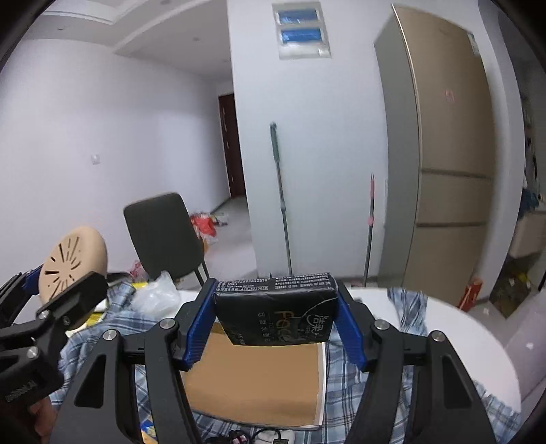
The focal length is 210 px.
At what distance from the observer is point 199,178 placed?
3.127 meters

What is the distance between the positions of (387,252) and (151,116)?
107.54 inches

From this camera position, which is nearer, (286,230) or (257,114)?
(257,114)

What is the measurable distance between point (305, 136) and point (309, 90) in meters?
0.308

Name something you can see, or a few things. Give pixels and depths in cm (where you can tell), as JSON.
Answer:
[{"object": "gold fridge", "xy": [447, 164], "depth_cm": 65.0}, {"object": "black tissue pack", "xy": [278, 313], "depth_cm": 10.2}, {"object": "mop handle", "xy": [281, 202], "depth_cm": 137.4}, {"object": "white tabletop", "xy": [471, 345]}, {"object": "plaid cloth", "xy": [413, 316], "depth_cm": 33.3}]

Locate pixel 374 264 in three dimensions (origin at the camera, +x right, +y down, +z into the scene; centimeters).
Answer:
(77.7, 27.5, 144.8)

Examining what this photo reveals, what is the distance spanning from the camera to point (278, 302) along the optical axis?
100 millimetres

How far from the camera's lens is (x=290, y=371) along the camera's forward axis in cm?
29.6

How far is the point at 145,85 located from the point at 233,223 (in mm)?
2296

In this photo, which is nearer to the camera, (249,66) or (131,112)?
(249,66)

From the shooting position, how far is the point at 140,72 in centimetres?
153.5

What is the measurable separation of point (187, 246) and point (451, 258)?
1.489 meters

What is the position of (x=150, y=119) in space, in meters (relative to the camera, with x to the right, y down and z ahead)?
(-1.418, -1.272, 1.912)

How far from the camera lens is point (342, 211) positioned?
4.399 feet

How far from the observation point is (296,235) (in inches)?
57.79

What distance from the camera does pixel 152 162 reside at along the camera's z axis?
2.058m

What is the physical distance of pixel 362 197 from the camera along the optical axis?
127.9cm

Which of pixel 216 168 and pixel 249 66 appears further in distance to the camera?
pixel 216 168
